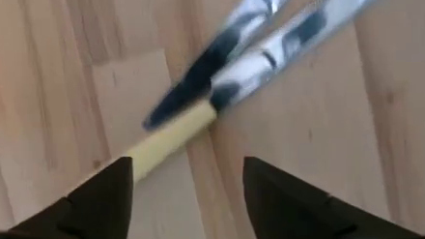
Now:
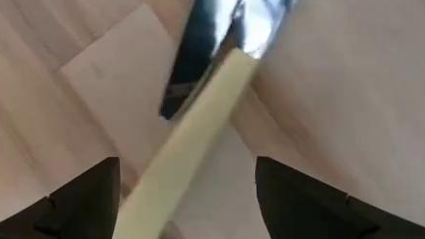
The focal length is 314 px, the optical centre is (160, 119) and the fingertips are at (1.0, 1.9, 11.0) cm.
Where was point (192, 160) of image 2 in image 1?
[149, 164]
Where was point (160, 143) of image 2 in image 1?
[133, 144]
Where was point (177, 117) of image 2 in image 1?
[151, 132]
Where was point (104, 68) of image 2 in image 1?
[120, 81]
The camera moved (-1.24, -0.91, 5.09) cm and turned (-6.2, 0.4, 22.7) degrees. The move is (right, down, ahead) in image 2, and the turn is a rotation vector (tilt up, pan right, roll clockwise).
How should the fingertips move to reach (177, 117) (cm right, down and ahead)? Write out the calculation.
Same point in image 1: (151, 132)
Lens distortion: small
Without the rotation = (151, 132) rotated by (6.2, -0.4, -22.7) degrees = (148, 102)
Shift in x = 148 - 177 = -29 px
Pixels from centre = 148 - 160 = -12 px
Depth = (focal length · move right - pixels from centre · move ahead) / shift = (314 · (-1.24) - (-12) · 5.09) / (-29) = (-389.36 - (-61.08)) / (-29) = -328.28 / (-29) = 11.3 cm
Right of the camera = (x - centre x) · depth / focal length = (177 - 160) · 11.3 / 314 = 0.6 cm
Down from the camera = (y - centre y) · depth / focal length = (117 - 119) · 11.3 / 314 = -0.1 cm
Offset = (right, down, depth) - fingertips = (0.6, -0.1, 11.3) - (1.0, 1.9, 11.0) = (-0.4, -2.0, 0.3) cm
Is that point where the fingertips would close? maybe
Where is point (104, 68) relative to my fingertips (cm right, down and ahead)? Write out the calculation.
Same point in image 1: (120, 81)
Lens distortion: small
Without the rotation = (120, 81) rotated by (6.2, -0.4, -22.7) degrees = (99, 66)
Shift in x = 99 - 104 = -5 px, too small to triangulate
Estimated depth ≈ 11.8 cm
Right of the camera = (x - centre x) · depth / focal length = (104 - 160) · 11.8 / 314 = -2.1 cm
Down from the camera = (y - centre y) · depth / focal length = (68 - 119) · 11.8 / 314 = -1.9 cm
Offset = (right, down, depth) - fingertips = (-2.1, -1.9, 11.8) - (1.0, 1.9, 11.0) = (-3.1, -3.8, 0.8) cm
Is that point where the fingertips would close? no
